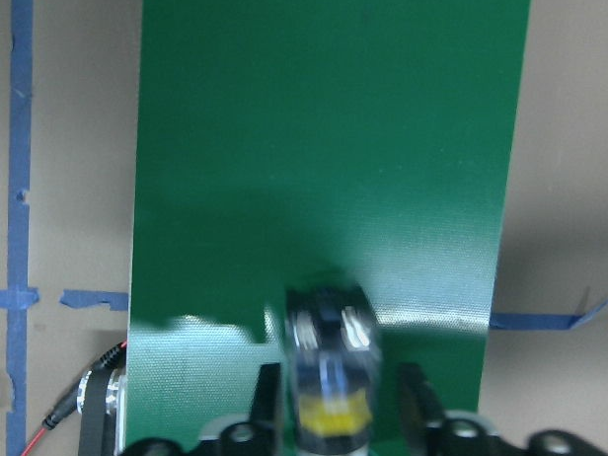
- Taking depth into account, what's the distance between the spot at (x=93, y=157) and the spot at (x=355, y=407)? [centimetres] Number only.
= 18.1
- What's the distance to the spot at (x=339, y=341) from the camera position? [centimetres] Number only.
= 14.9
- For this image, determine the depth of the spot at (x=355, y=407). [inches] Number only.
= 5.8
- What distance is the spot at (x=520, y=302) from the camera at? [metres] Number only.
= 0.282
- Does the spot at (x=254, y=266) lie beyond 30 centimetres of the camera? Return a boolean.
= False
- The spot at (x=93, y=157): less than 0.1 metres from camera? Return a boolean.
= False
